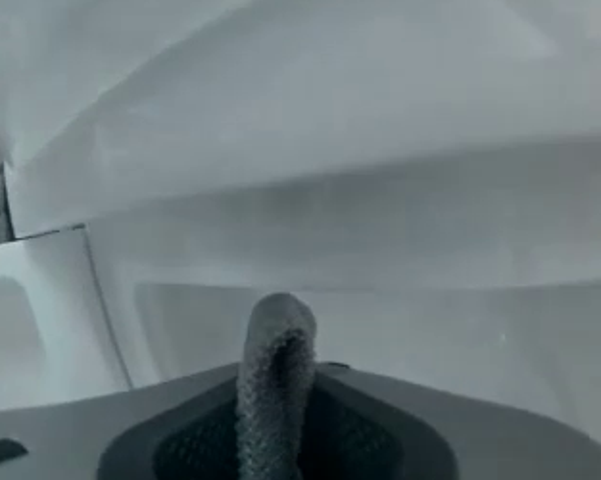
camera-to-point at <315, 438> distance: 3.4 inches.
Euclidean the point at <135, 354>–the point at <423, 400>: 5.1 inches.
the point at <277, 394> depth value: 3.4 inches.
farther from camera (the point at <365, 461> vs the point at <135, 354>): The point at <135, 354>.
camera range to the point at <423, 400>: 2.9 inches.
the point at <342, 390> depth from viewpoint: 3.2 inches.
